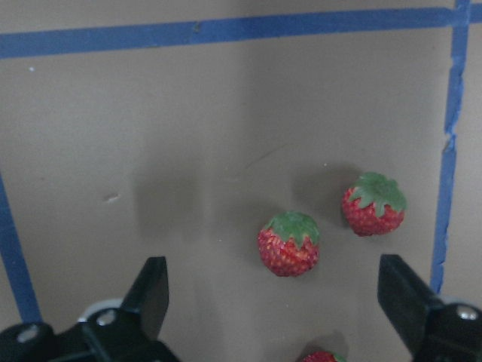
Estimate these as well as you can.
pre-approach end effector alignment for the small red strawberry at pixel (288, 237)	right by 9 mm / up by 7 mm
